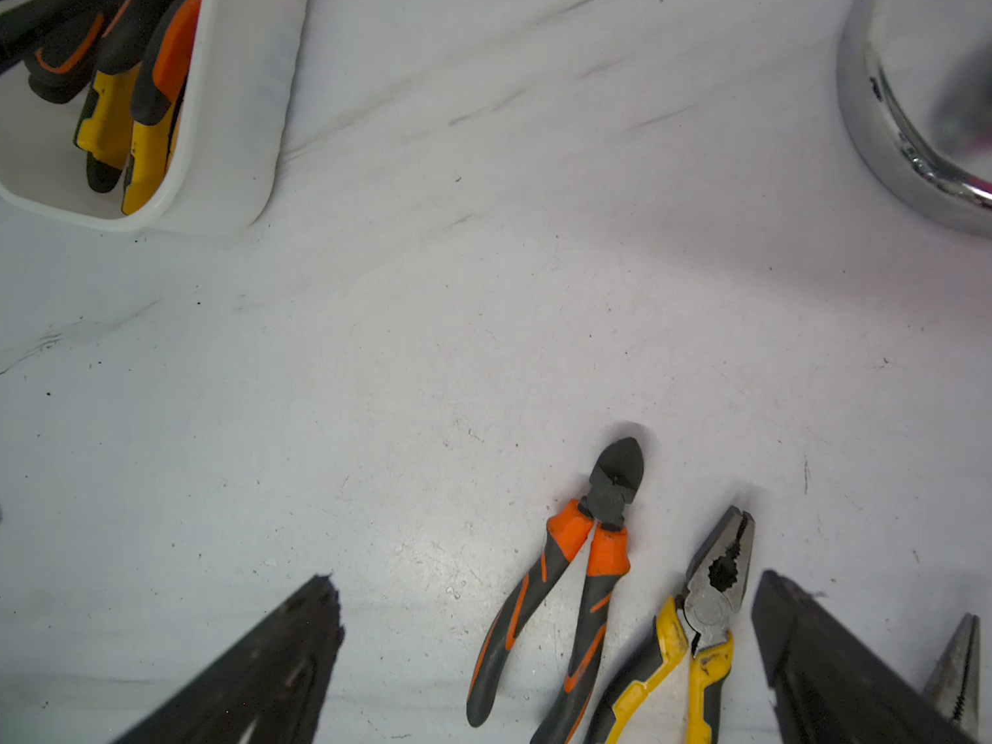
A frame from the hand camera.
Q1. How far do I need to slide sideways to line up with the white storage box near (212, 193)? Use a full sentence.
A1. The left/right gap between the gripper fingers and the white storage box near (212, 193) measures 0.184 metres to the left.

